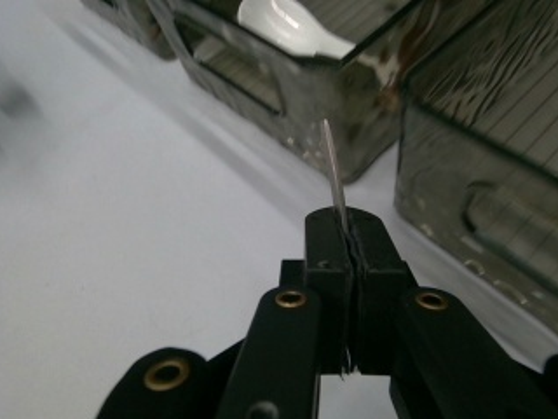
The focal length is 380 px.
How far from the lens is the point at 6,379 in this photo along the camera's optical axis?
0.187 m

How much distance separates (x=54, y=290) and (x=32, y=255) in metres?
0.032

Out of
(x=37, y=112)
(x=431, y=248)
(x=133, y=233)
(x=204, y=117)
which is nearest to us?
(x=431, y=248)

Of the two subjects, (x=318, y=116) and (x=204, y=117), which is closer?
(x=318, y=116)

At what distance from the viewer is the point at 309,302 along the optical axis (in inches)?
2.65

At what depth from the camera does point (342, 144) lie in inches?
6.61

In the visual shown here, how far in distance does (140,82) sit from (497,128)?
23.7cm

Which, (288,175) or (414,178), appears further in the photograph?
(288,175)

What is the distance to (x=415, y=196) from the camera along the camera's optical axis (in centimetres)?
15.0

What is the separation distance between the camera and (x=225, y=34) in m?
0.168

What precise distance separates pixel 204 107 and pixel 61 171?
3.99 inches

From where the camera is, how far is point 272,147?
218 millimetres

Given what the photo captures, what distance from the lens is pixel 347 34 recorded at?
0.252 meters

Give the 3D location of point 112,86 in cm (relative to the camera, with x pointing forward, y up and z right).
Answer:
(28.7, 9.1, -12.2)

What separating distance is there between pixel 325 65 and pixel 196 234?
0.112 metres

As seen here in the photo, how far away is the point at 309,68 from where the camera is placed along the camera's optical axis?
134 millimetres

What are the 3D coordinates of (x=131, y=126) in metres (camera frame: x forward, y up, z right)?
(0.258, 0.055, -0.097)

